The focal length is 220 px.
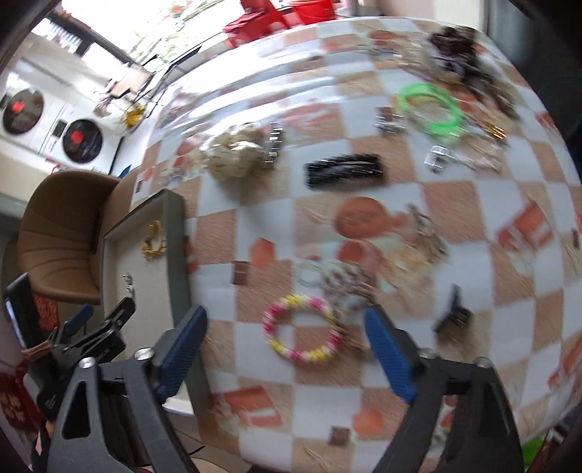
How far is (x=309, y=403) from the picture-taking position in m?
0.182

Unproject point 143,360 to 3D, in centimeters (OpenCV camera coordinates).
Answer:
(-5.4, 4.3, 6.5)

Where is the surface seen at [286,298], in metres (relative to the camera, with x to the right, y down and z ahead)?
(0.001, 0.047, 0.209)

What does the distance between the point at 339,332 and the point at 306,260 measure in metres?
0.074

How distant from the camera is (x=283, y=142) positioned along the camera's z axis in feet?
0.818

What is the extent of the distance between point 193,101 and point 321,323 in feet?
1.476

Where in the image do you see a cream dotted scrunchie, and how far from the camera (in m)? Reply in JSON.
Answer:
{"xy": [235, 151], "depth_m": 0.234}

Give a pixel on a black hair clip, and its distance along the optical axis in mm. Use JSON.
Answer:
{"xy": [346, 171], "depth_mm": 206}

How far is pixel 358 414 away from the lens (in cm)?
16.2

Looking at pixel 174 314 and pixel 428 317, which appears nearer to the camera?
pixel 428 317

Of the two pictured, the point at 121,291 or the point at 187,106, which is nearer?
the point at 121,291

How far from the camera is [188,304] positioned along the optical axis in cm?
25.5

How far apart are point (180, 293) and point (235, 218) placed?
11.3cm

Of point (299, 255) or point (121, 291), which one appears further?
point (121, 291)

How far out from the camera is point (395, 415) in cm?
14.9

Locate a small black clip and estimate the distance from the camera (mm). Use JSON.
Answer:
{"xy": [454, 314], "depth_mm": 142}

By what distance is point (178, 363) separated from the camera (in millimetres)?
73

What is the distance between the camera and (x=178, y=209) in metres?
0.282

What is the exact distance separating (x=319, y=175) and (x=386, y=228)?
0.282ft

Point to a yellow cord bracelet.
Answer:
(154, 238)

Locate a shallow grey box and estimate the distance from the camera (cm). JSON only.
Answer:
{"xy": [178, 232], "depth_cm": 27.2}

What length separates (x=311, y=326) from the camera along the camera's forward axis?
0.651 ft

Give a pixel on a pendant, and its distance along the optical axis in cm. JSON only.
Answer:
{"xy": [128, 281], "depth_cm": 30.8}
